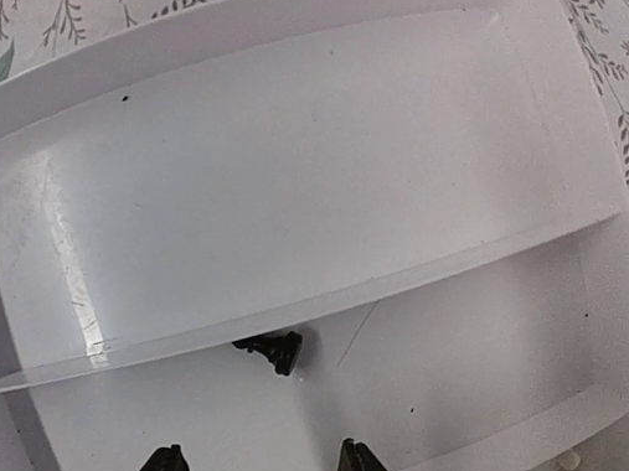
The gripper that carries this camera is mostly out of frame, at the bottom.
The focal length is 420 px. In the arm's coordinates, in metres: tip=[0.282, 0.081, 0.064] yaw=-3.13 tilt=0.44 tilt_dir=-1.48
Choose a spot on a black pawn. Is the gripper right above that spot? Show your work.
Black pawn: at (281, 350)
Going straight down, the gripper lands at: (263, 388)
Gap right in the picture ≈ 0.006 m
Gap up in the picture ≈ 0.016 m
Picture right, in the arm's axes = (cos(yaw), sin(yaw)) = (cos(-3.13), sin(-3.13)) = (-1.000, -0.012)
Picture up, in the arm's axes = (-sin(yaw), cos(yaw)) = (0.012, -1.000)
Move = gap right × picture right + gap up × picture up = 0.006 × (-1.000, -0.012) + 0.016 × (0.012, -1.000) = (-0.006, -0.016) m
Goal = tip + move = (0.282, 0.081) + (-0.006, -0.016) = (0.276, 0.065) m
Length of the move = √((-0.006)² + (-0.016)²) = 0.017 m
Lined up (within 0.02 m)? 0.017 < 0.02, so yes
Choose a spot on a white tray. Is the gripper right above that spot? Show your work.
White tray: at (305, 151)
Going straight down, the gripper lands at: (263, 388)
Gap right in the picture ≈ 0.017 m
Gap up in the picture ≈ 0.086 m
Picture right, in the arm's axes = (cos(yaw), sin(yaw)) = (cos(-3.13), sin(-3.13)) = (-1.000, -0.012)
Picture up, in the arm's axes = (-sin(yaw), cos(yaw)) = (0.012, -1.000)
Move = gap right × picture right + gap up × picture up = 0.017 × (-1.000, -0.012) + 0.086 × (0.012, -1.000) = (-0.016, -0.086) m
Goal = tip + move = (0.282, 0.081) + (-0.016, -0.086) = (0.266, -0.005) m
Length of the move = √((-0.016)² + (-0.086)²) = 0.087 m
Lined up (within 0.02 m)? 0.087 ≥ 0.02, so no
